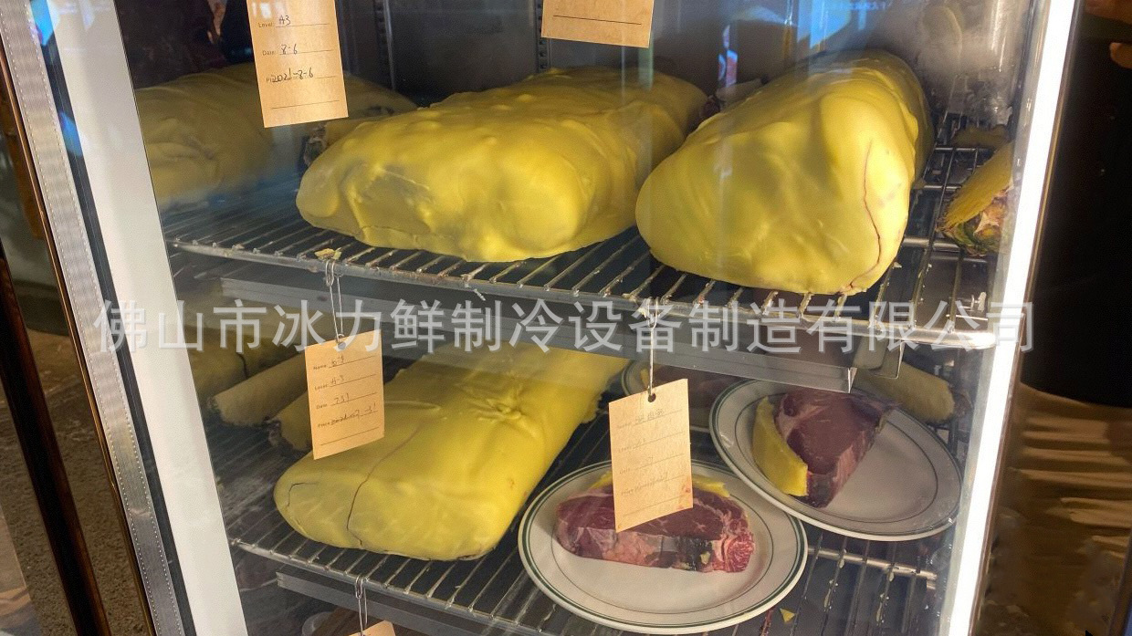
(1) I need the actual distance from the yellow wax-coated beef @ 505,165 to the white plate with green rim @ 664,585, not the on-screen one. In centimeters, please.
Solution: It's about 41 cm.
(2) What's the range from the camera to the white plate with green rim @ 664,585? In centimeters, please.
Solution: Looks like 90 cm.
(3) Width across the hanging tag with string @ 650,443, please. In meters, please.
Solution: About 0.07 m, judging by the image.
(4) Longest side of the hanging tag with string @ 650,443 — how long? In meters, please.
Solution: Maybe 0.19 m.
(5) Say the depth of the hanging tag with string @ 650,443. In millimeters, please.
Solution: Somewhere near 842 mm.
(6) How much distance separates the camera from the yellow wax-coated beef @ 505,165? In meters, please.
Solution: Looks like 0.80 m.
